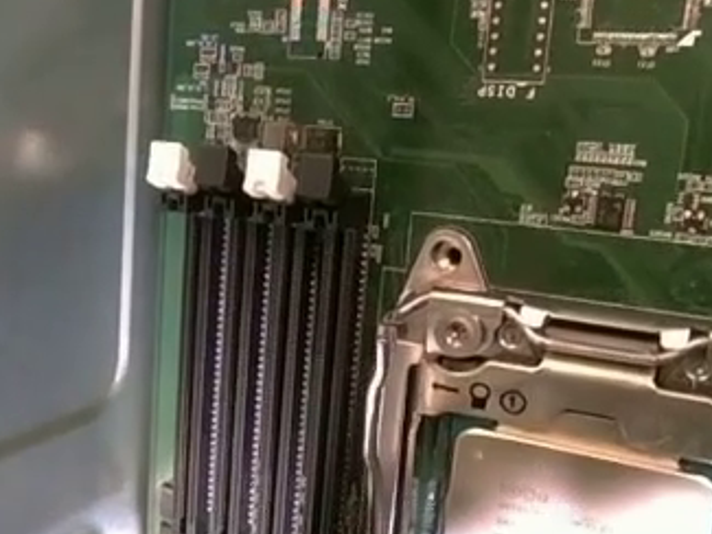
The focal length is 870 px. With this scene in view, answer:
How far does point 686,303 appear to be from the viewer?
0.470 ft

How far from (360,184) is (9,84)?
0.064 metres

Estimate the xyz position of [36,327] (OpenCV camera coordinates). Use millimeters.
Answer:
(-58, 11, 152)

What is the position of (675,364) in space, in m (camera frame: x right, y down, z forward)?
(0.051, 0.016, 0.142)

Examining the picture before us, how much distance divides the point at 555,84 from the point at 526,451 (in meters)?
0.061

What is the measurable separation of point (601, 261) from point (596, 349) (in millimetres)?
15

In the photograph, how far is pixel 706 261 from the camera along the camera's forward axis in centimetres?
14.1

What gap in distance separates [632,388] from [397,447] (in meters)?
0.043

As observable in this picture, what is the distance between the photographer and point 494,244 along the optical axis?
0.504ft

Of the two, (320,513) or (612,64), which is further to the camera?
(320,513)

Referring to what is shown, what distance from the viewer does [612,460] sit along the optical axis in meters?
0.142

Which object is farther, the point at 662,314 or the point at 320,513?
the point at 320,513

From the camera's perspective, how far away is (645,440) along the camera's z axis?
5.52 inches

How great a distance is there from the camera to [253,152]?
148 millimetres

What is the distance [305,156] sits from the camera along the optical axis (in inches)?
5.72

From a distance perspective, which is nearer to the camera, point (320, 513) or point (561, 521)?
point (561, 521)

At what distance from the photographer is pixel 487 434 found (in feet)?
0.490
